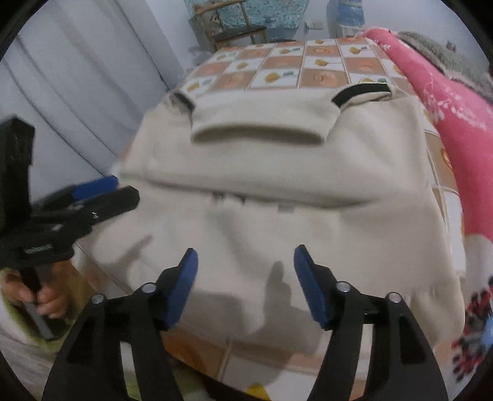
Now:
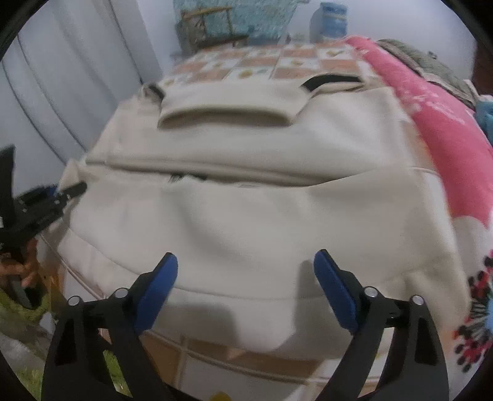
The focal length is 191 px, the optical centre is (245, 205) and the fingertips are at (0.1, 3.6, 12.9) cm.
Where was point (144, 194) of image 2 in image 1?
[186, 212]
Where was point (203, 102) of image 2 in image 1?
[237, 118]
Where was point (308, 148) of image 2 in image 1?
[340, 172]
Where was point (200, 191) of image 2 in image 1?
[241, 212]
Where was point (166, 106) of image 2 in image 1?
[198, 120]
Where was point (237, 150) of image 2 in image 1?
[273, 173]
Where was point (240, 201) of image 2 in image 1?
[277, 222]
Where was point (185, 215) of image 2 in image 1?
[228, 235]
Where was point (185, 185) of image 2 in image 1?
[227, 206]
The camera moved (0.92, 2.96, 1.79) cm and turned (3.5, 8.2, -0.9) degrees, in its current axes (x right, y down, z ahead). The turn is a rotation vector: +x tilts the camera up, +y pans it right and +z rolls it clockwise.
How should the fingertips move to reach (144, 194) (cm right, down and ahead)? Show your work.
Match in image 1: (186, 212)
Lens distortion: too large to triangulate
Estimated depth: about 17.5 cm
Right of the camera: about -10.3 cm
Down from the camera: about -1.1 cm
Offset = (right, down, depth) - fingertips = (-10.3, -1.1, 17.5) - (0.1, 3.6, 12.9) = (-10.4, -4.7, 4.6) cm
Would closing now pinch that exact spot? no
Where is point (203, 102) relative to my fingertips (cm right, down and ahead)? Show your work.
Match in image 1: (237, 118)
Lens distortion: too large to triangulate
Estimated depth: about 20.1 cm
Right of the camera: about -4.9 cm
Down from the camera: about -12.2 cm
Offset = (right, down, depth) - fingertips = (-4.9, -12.2, 20.1) - (0.1, 3.6, 12.9) = (-5.0, -15.8, 7.2) cm
Would closing now pinch that exact spot? no
